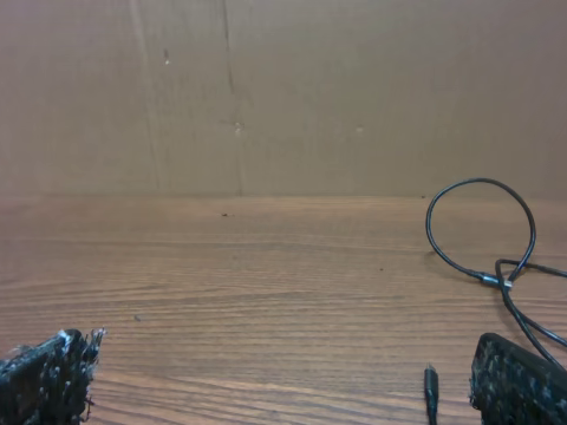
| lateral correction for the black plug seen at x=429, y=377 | Right. |
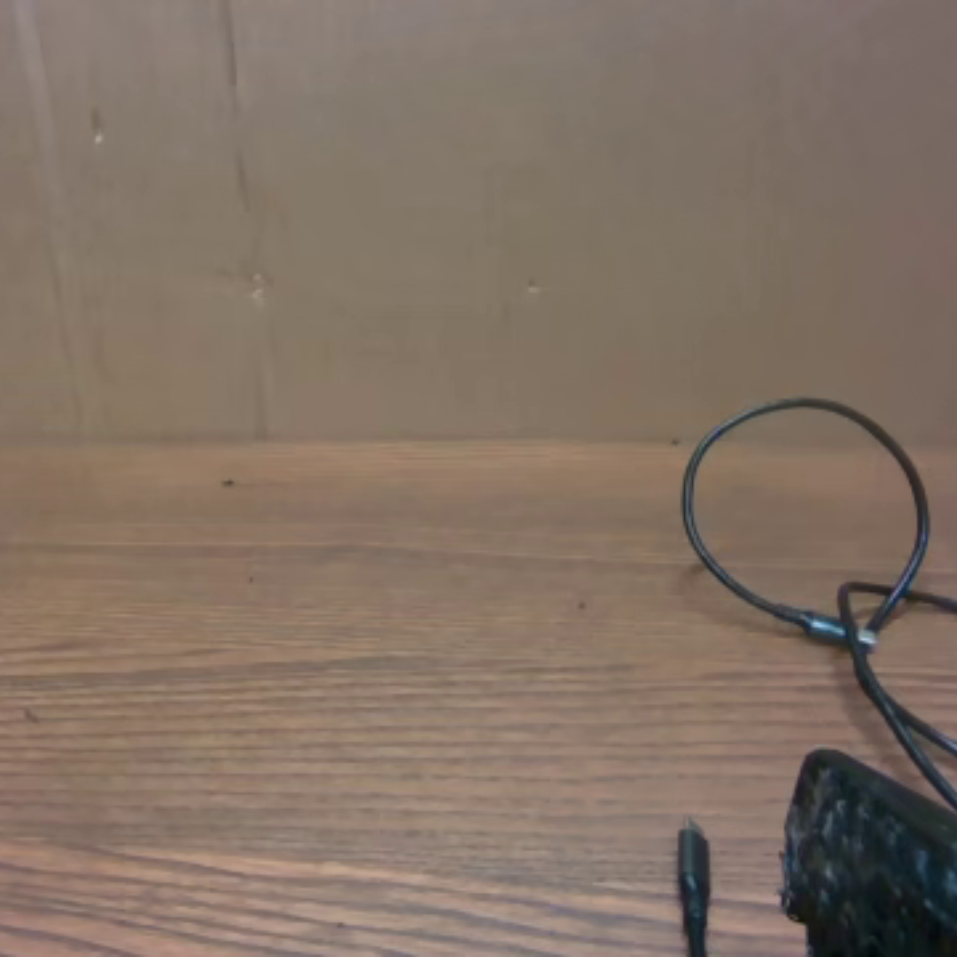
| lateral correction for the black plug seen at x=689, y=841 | Right. |
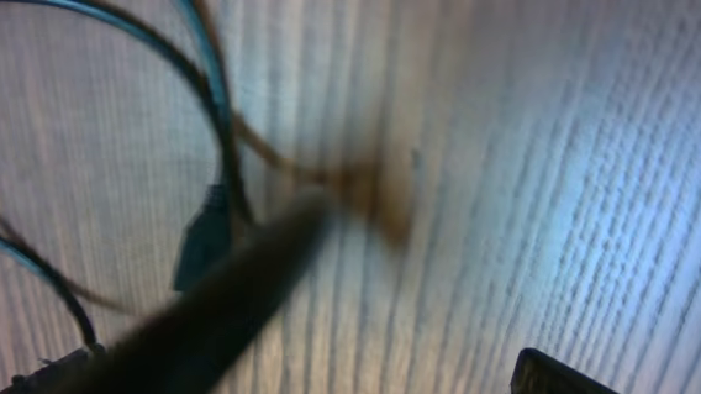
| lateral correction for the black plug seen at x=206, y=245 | Left. |
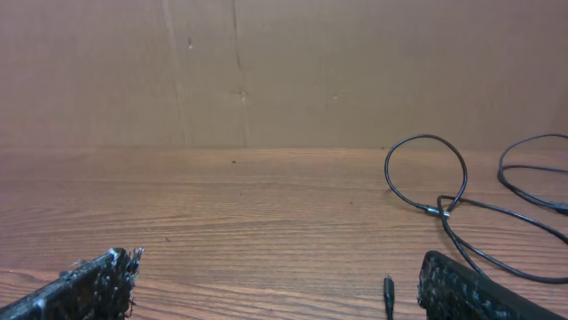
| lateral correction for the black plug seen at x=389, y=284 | Right. |
